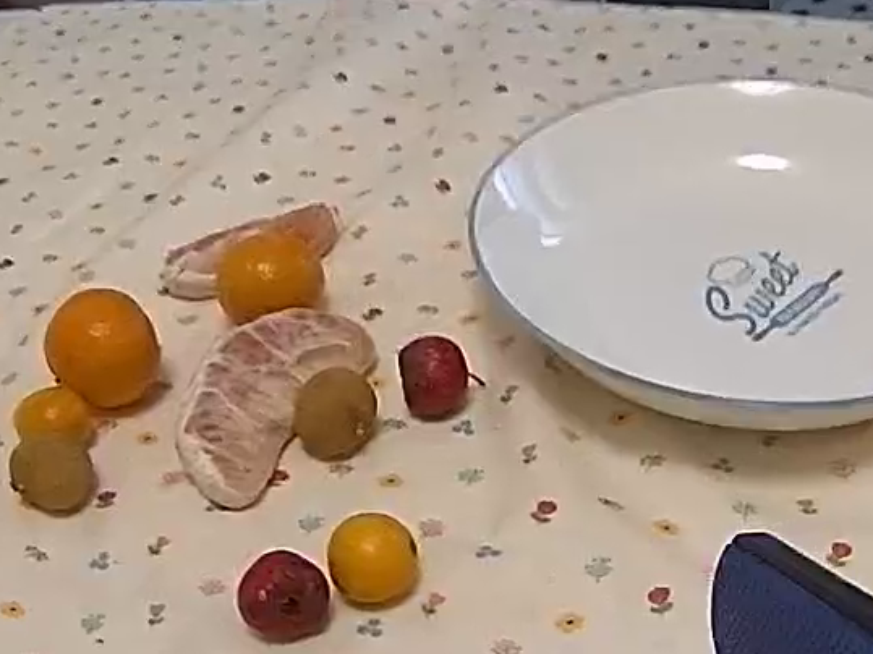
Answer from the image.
the small orange at pixel (101,345) width estimate: 1.7 in.
farther object (the small orange at pixel (101,345) | the red fruit at pixel (281,586)): The small orange.
camera-to-plate distance: 17.1 in.
the small orange at pixel (101,345) to the red fruit at pixel (281,586) dist: 4.9 in.
